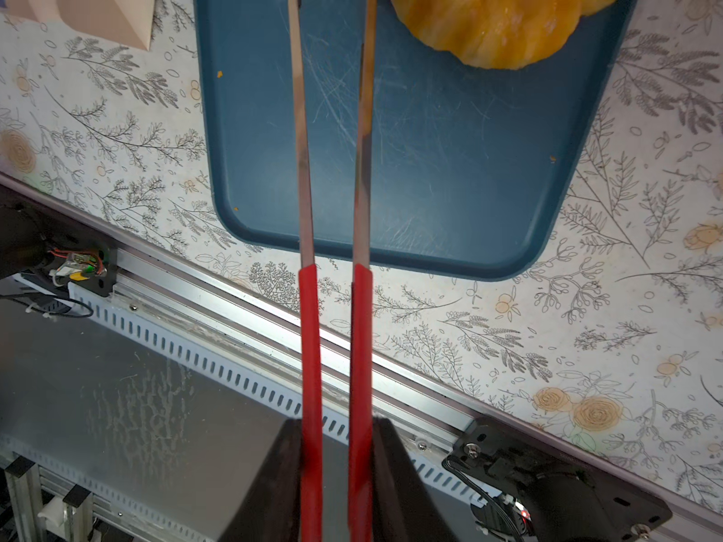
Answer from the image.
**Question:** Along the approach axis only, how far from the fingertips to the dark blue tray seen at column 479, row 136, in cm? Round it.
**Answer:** 17

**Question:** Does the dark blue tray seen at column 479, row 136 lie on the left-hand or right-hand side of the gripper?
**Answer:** right

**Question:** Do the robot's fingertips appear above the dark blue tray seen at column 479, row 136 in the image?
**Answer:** no

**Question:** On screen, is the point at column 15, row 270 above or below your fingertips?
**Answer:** above

